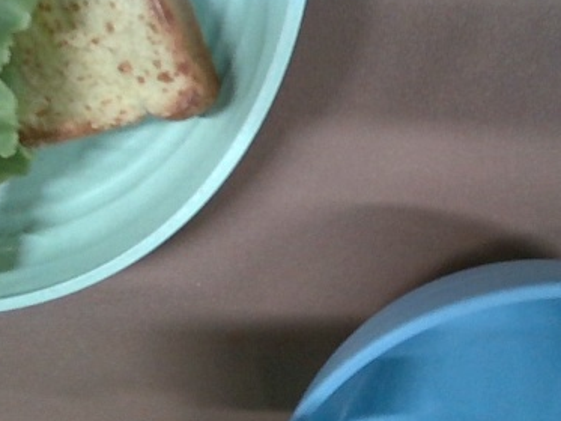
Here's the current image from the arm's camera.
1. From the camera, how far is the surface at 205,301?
17.9 cm.
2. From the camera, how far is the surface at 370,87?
15.3 cm.
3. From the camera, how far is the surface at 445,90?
15.0 cm.
